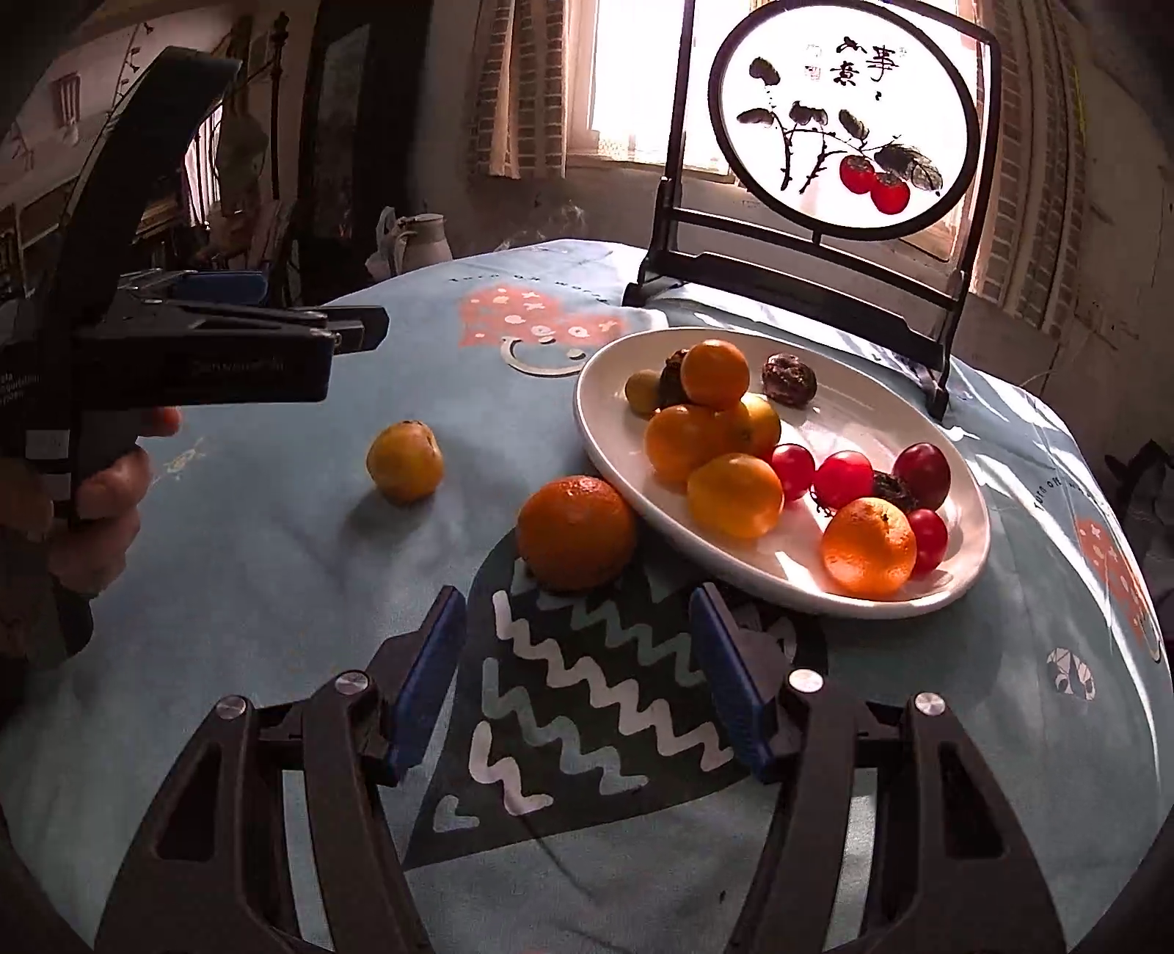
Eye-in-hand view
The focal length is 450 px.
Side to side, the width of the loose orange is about 45 mm.
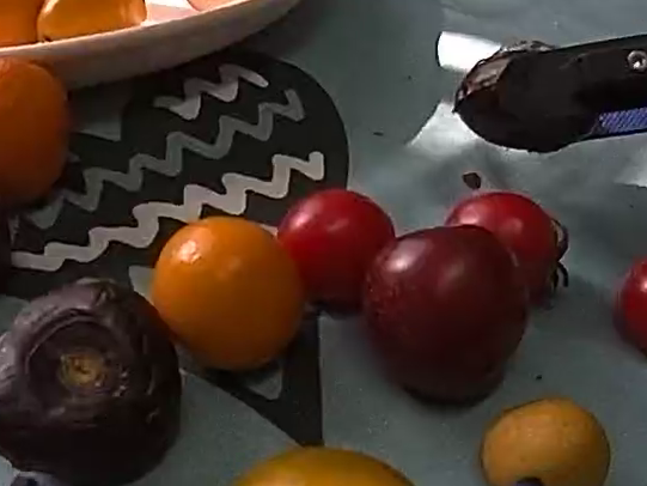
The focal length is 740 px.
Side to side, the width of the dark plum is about 38 mm.
